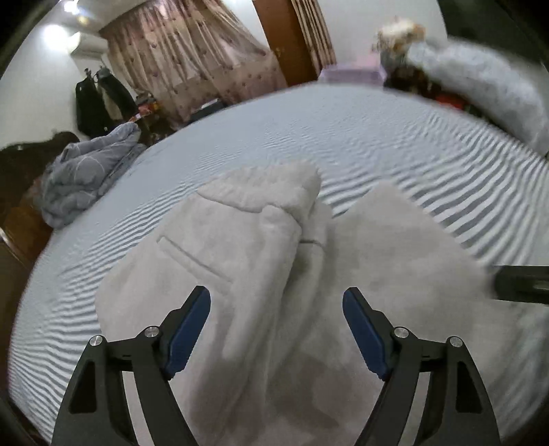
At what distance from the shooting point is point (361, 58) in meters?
2.012

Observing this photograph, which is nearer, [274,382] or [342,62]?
[274,382]

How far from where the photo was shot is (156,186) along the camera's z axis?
0.451 metres

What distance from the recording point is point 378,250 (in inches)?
6.18

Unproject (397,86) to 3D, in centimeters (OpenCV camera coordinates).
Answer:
(112.5, -130.2, 134.3)

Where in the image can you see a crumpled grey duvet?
(86, 172)

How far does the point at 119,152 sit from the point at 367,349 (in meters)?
1.341

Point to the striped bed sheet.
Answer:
(360, 137)

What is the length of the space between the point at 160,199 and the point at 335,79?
2.619 meters

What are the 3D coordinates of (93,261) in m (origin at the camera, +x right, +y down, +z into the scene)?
(-0.356, 0.061, 0.304)

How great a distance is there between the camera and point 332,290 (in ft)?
0.478

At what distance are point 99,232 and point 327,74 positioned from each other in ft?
9.307

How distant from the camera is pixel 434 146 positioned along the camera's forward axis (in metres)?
0.255

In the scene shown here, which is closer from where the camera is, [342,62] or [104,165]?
[104,165]

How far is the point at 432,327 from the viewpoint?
10.0cm

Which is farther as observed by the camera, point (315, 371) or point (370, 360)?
point (315, 371)

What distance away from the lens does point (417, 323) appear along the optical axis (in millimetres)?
106

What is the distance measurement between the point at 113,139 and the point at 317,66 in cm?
315.9

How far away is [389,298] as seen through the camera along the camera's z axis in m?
0.125
